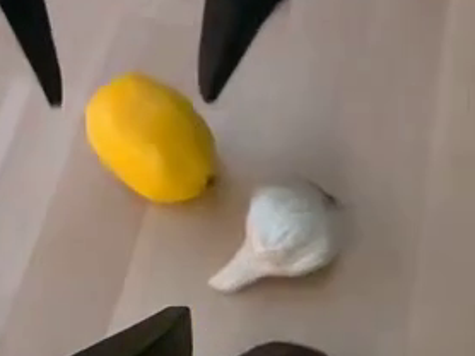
- For the yellow lemon at x=151, y=137, is its width over 3 cm? Return JSON.
- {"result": true}
- What depth would a depth sensor at the camera report for the yellow lemon at x=151, y=137 in cm? Return JSON.
- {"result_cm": 24.6}
